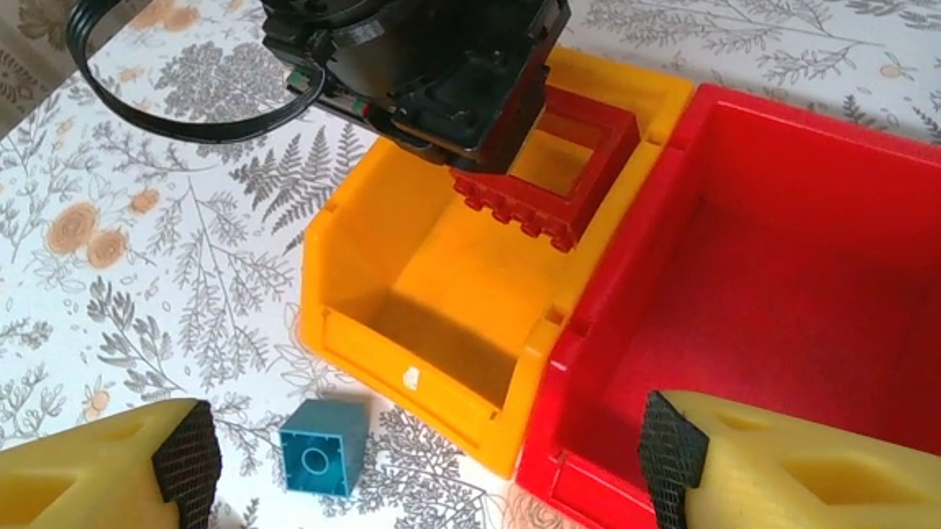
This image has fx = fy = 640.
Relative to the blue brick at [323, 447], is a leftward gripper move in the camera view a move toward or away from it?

Toward

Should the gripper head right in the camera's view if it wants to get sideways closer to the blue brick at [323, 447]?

No

